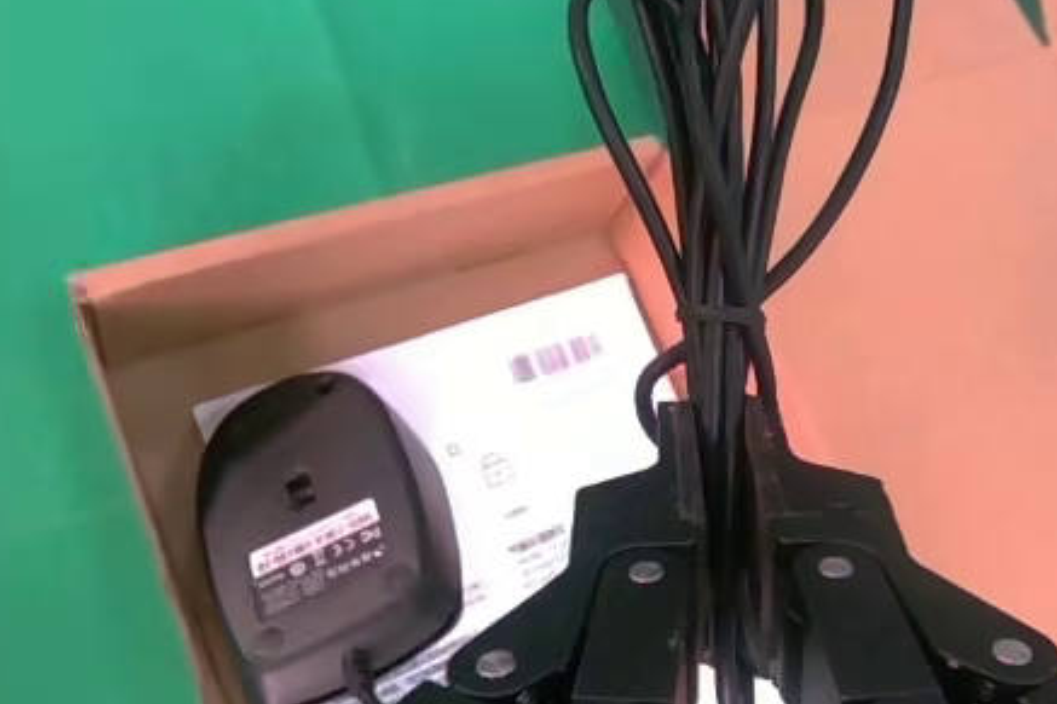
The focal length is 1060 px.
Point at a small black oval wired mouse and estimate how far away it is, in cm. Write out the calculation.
Location: (325, 497)
Endpoints: (295, 378), (359, 681)
Span in pixels = sqrt((359 - 295)^2 + (681 - 378)^2) = 310 px
True span ≈ 7.0 cm
Depth = focal length * true span / span in pixels = 1060 * 7.0 / 310 = 23.9 cm
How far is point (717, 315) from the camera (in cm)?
14.0
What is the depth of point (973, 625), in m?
0.106
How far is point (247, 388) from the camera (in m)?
0.265
